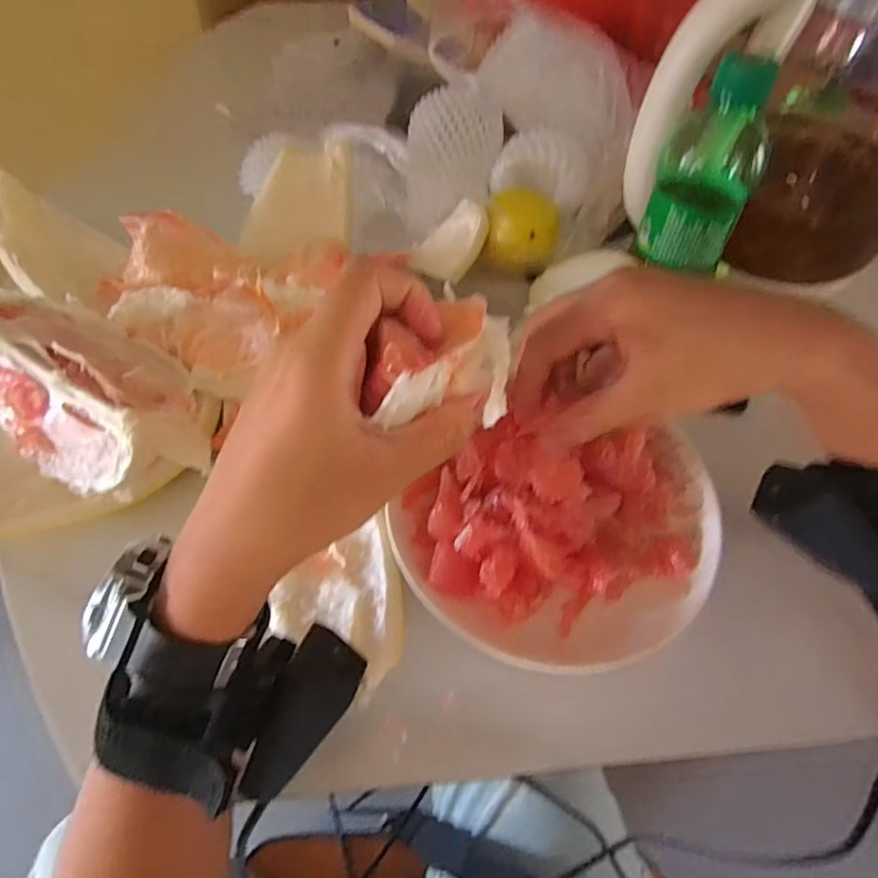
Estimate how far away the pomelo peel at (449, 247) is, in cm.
40.3
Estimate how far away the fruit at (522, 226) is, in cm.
40.0
